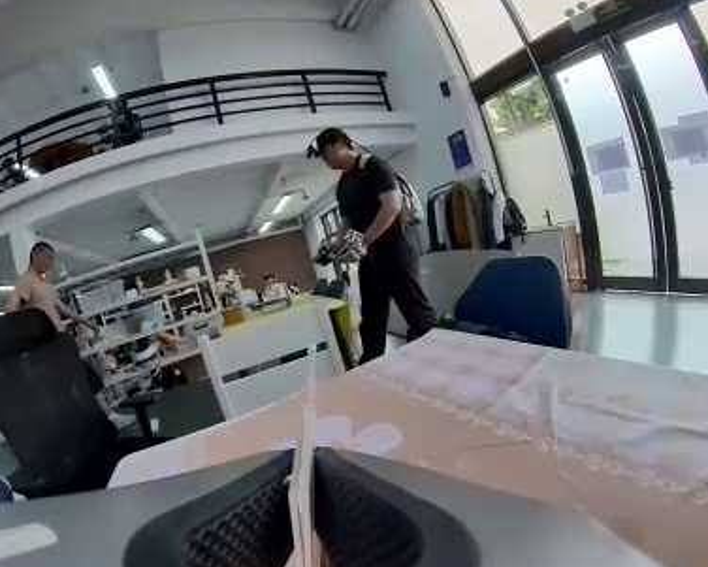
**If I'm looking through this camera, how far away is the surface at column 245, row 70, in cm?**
About 336.6 cm.

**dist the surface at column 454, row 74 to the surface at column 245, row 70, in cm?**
About 278.4 cm.

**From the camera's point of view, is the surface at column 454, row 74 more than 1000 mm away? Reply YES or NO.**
YES.

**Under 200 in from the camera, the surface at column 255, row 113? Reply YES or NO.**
YES.

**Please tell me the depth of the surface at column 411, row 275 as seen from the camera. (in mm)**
About 1892 mm.

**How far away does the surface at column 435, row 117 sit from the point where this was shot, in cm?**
About 370.5 cm.

